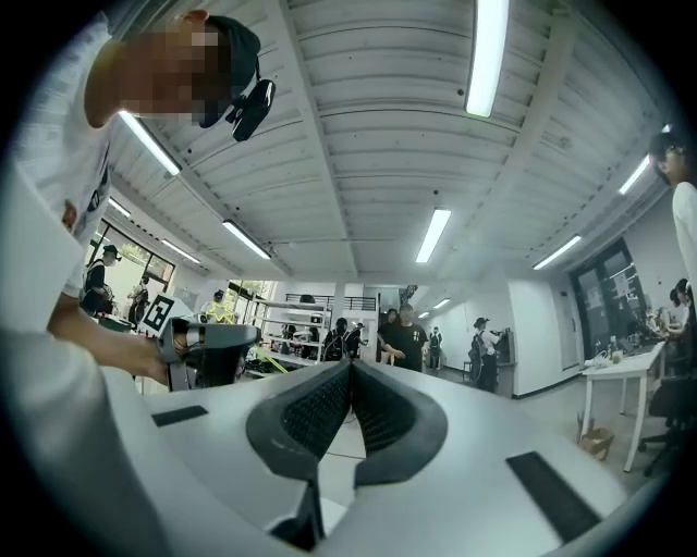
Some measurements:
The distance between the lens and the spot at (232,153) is 1.48 m.
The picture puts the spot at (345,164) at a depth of 1.69 m.
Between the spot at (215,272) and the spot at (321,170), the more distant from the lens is the spot at (215,272).
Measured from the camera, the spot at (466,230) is 2.35 m away.
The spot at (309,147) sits 1.50 m from the camera.
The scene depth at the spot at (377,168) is 1.70 m.
